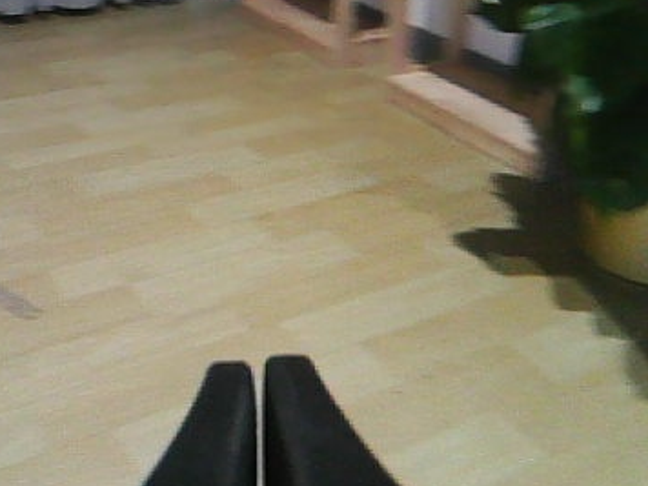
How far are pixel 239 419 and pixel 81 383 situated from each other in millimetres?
1478

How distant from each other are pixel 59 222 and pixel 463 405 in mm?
955

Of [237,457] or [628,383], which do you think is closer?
[237,457]

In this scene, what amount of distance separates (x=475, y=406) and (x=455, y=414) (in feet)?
0.14

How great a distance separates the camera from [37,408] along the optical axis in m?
1.44

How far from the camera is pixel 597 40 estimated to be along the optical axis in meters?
1.56

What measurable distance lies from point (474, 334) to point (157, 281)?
62.0cm

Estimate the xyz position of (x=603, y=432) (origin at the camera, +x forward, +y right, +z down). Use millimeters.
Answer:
(1530, 448, 304)

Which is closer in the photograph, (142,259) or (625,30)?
(625,30)

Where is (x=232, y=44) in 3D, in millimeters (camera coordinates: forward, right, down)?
(3071, -317, -685)

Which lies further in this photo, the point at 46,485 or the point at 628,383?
the point at 628,383

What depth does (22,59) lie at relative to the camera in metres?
2.83

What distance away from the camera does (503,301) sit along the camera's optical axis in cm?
183.1

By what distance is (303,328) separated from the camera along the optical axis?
5.556ft

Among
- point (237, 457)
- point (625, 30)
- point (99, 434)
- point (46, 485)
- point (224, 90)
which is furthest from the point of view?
point (224, 90)

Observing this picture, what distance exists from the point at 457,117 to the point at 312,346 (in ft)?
3.44

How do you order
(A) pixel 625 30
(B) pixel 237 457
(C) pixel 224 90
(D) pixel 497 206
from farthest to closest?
(C) pixel 224 90 > (D) pixel 497 206 > (A) pixel 625 30 > (B) pixel 237 457

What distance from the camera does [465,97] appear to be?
8.452 ft

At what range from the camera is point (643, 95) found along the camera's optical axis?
1.63 m

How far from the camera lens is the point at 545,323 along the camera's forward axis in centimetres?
177.8

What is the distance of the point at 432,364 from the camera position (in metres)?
1.64

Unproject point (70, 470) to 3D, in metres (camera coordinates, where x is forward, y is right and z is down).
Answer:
(1.335, -0.376, 0.337)

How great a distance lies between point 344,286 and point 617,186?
544 mm
